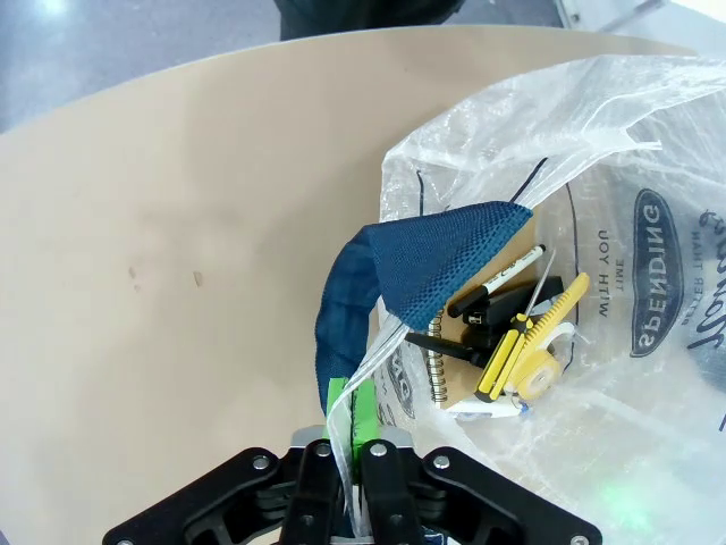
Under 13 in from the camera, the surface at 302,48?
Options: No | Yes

Yes

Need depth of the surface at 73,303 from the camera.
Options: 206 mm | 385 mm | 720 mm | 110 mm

206 mm

